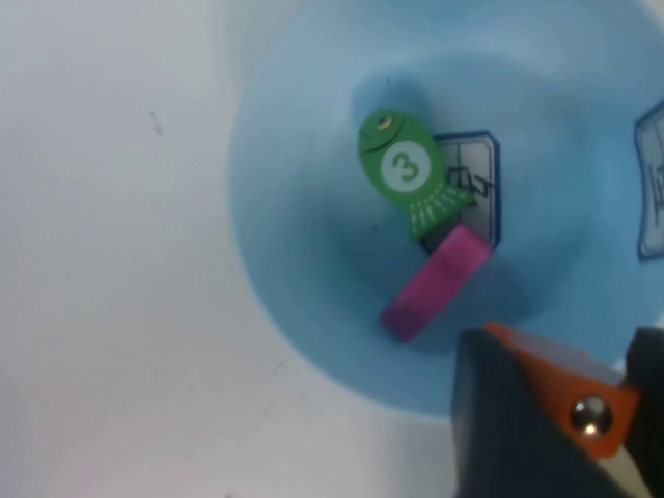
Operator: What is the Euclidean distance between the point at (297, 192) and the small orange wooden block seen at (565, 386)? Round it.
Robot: about 12 cm
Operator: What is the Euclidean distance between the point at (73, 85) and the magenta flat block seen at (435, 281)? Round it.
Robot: about 16 cm
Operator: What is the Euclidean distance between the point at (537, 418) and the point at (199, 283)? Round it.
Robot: about 17 cm
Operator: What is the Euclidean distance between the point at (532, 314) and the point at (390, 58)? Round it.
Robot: about 9 cm
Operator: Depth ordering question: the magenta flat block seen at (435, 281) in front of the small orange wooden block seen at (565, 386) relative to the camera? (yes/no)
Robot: no
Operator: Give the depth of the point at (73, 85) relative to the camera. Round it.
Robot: about 24 cm
